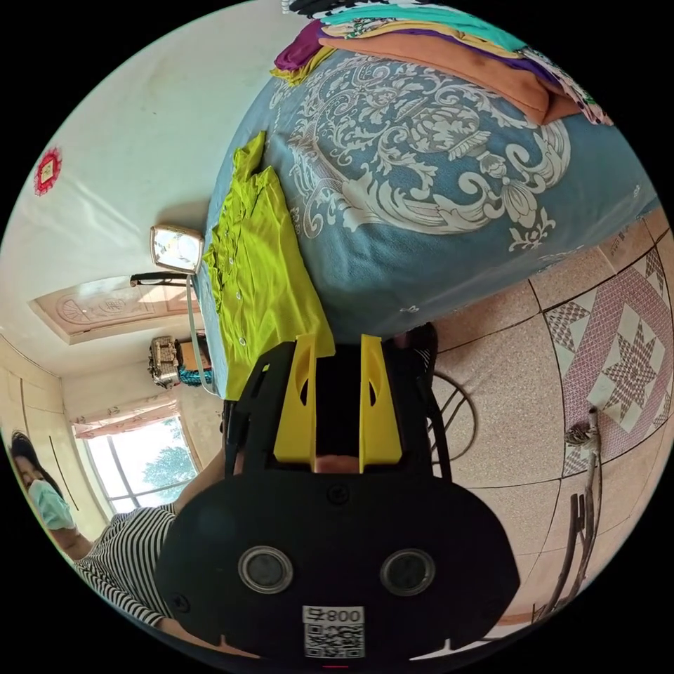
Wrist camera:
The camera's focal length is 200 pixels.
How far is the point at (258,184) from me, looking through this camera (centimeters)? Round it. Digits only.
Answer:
37
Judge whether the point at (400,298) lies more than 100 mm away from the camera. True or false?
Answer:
True.
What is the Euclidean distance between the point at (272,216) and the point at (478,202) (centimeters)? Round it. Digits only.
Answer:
37
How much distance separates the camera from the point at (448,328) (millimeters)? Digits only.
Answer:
733
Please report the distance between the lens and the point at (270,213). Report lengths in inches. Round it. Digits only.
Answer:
14
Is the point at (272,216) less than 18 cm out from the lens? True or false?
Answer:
False.
